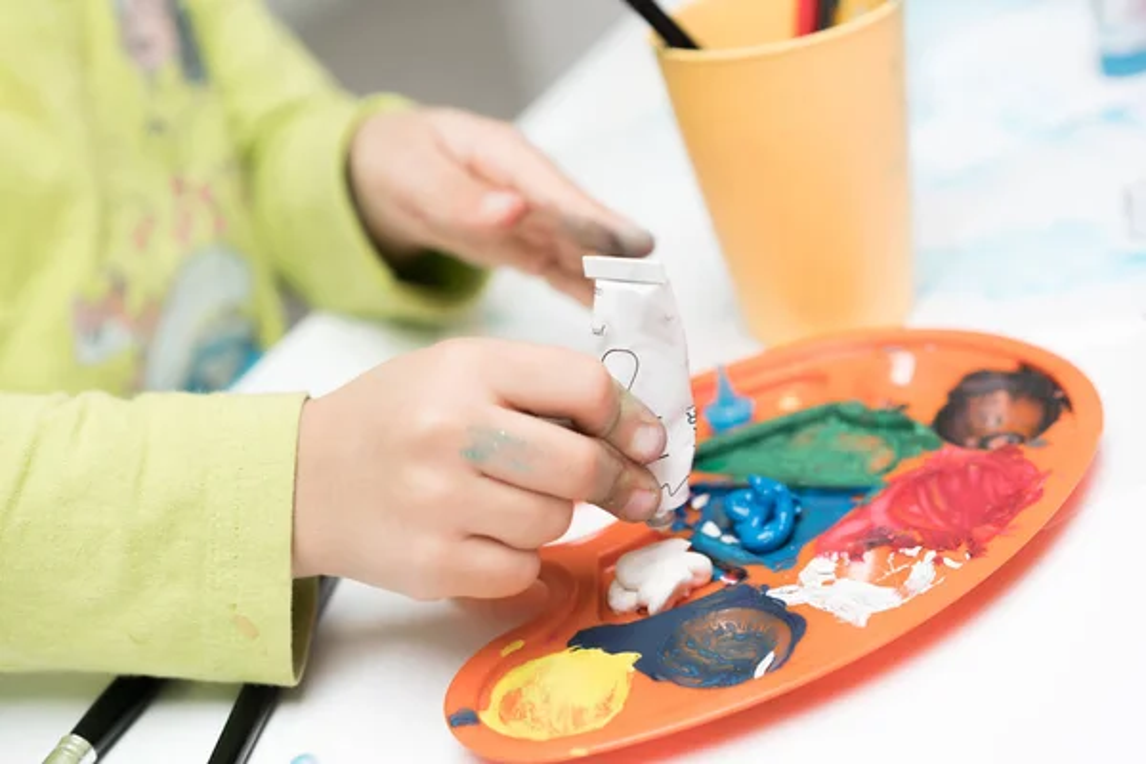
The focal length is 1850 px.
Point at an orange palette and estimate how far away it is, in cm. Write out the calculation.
Position in the image: (829, 560)
Edges: (463, 743), (1076, 371)
Size in pixels = √((1076 − 463)² + (743 − 371)²) = 717 px
Real size ≈ 19.5 cm
Depth = focal length × real size ÷ size in pixels = 1850 × 19.5 ÷ 717 = 50.3 cm
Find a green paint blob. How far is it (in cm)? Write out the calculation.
Position in the image: (820, 447)
Edges: (696, 459), (938, 436)
Size in pixels = √((938 − 696)² + (459 − 436)²) = 243 px
Real size ≈ 7.3 cm
Depth = focal length × real size ÷ size in pixels = 1850 × 7.3 ÷ 243 = 55.6 cm
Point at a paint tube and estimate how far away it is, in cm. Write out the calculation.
Position in the image: (648, 360)
Edges: (619, 258), (686, 499)
Size in pixels = √((686 − 619)² + (499 − 258)²) = 250 px
Real size ≈ 6.6 cm
Depth = focal length × real size ÷ size in pixels = 1850 × 6.6 ÷ 250 = 48.8 cm
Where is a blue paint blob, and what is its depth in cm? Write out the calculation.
Position in the image: (705, 638)
Edges: (570, 646), (806, 627)
Size in pixels = √((806 − 570)² + (646 − 627)²) = 237 px
Real size ≈ 6.3 cm
Depth = focal length × real size ÷ size in pixels = 1850 × 6.3 ÷ 237 = 49.2 cm
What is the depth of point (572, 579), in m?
0.532
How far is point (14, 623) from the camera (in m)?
0.527
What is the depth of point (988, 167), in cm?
69.8
